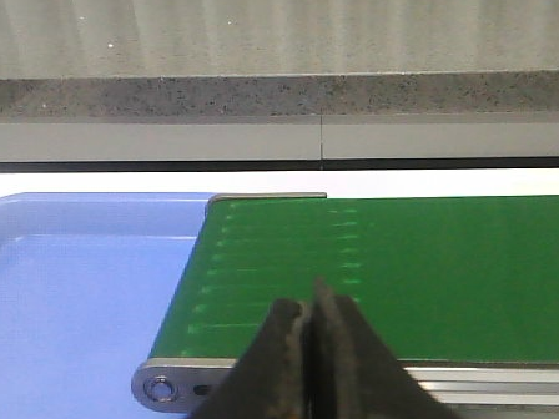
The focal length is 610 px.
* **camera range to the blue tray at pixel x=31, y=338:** 39 centimetres
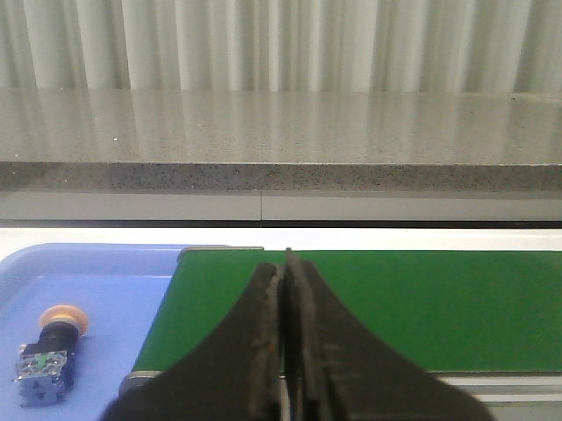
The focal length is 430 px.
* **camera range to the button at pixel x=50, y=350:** 33 centimetres
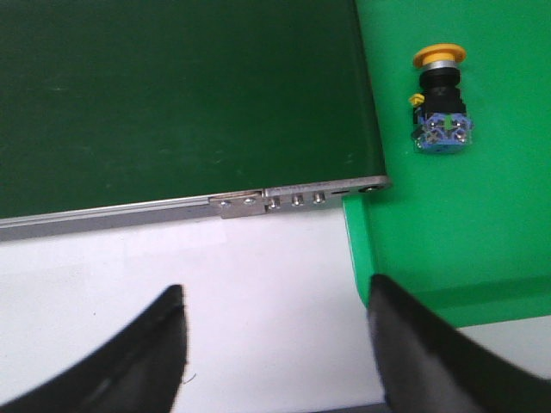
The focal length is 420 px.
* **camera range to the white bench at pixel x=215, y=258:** 33 centimetres
